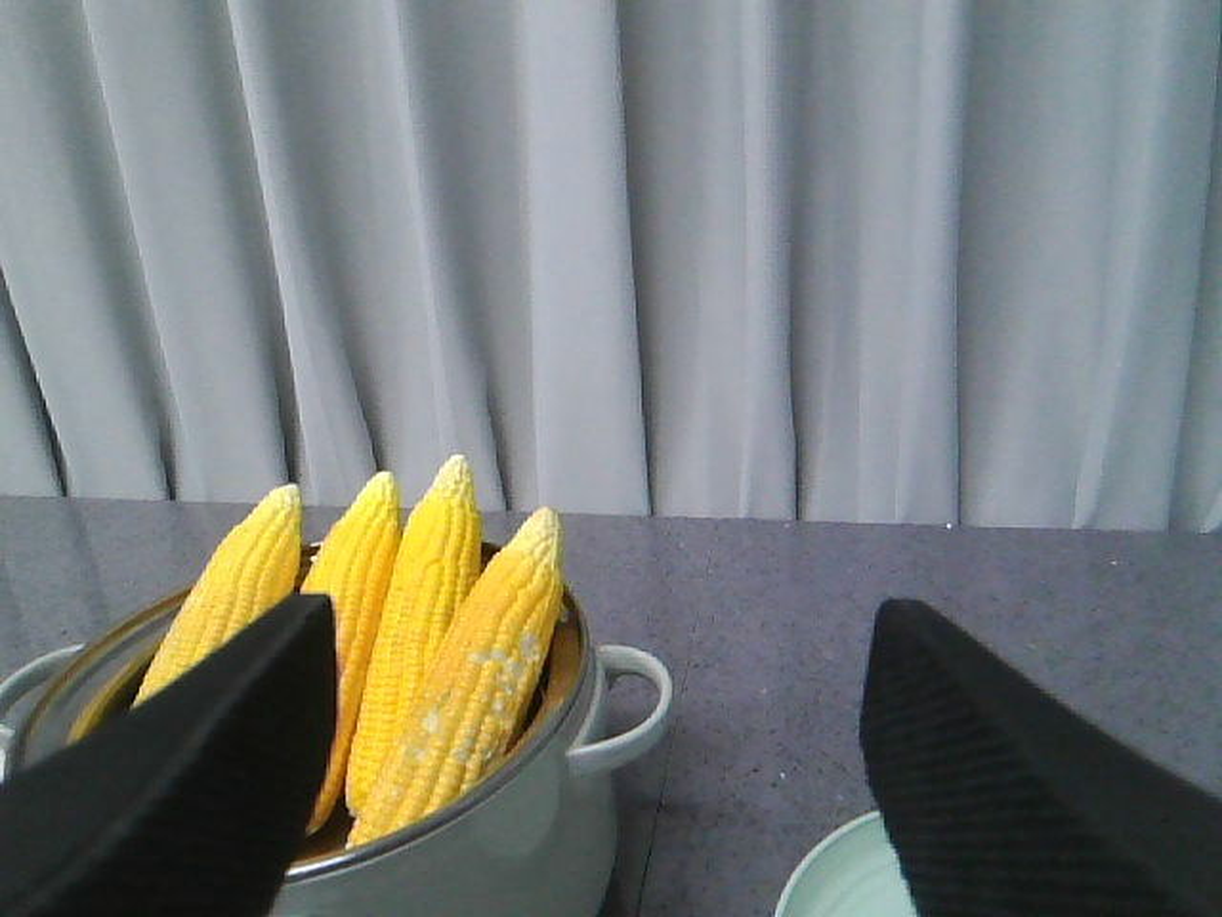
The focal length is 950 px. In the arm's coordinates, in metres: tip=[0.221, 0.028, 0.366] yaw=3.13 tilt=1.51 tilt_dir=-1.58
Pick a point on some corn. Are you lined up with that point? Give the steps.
Corn: at (430, 612)
Spot straight below the gripper: below the image
Offset right in the image ≈ -0.090 m
Offset up in the image ≈ 0.277 m
Image right, in the arm's axes = (cos(yaw), sin(yaw)) = (cos(3.13), sin(3.13)) = (-1.000, 0.012)
Image up, in the arm's axes = (-sin(yaw), cos(yaw)) = (-0.012, -1.000)
Move = offset right × image right + offset up × image up = -0.090 × (-1.000, 0.012) + 0.277 × (-0.012, -1.000) = (0.087, -0.278) m
New position = tip + move = (0.221, 0.028) + (0.087, -0.278) = (0.308, -0.250) m
Length of the move = √(0.087² + (-0.278)²) = 0.291 m
Lined up (within 0.02 m)? 0.291 ≥ 0.02, so no
